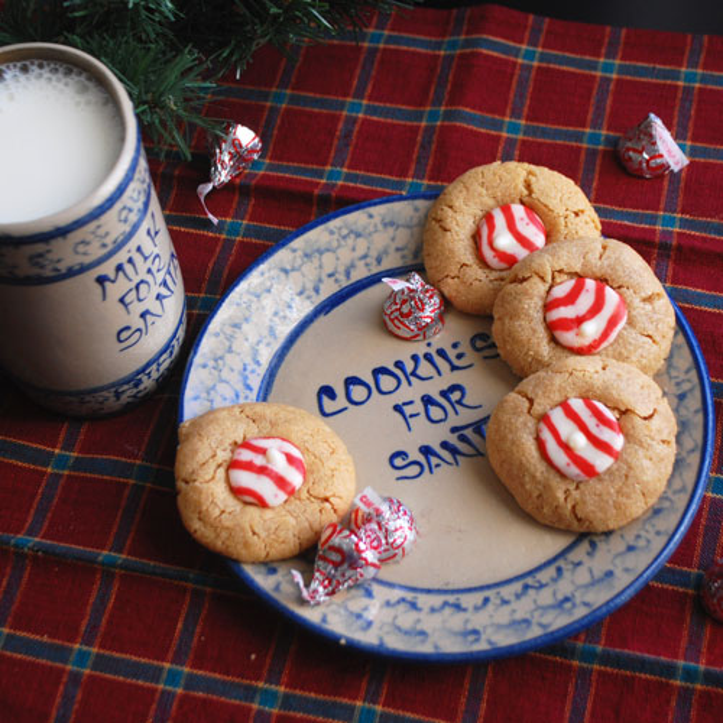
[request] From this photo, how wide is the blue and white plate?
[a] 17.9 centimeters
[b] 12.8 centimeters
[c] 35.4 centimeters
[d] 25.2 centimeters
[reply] [a] 17.9 centimeters
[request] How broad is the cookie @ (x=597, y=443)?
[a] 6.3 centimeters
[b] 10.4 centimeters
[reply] [a] 6.3 centimeters
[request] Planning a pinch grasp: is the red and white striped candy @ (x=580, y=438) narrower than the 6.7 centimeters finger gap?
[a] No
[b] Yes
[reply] [b] Yes
